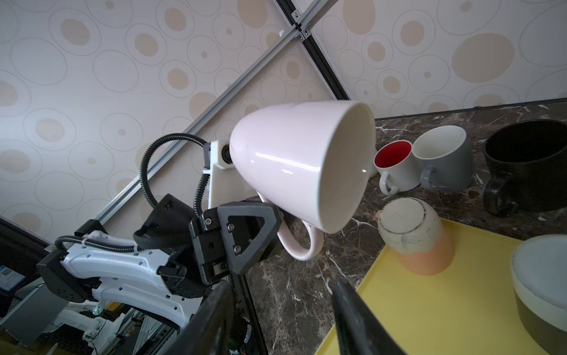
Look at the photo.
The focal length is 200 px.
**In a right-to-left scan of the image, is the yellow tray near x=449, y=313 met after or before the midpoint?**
Before.

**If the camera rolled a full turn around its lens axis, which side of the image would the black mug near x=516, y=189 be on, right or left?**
Right.

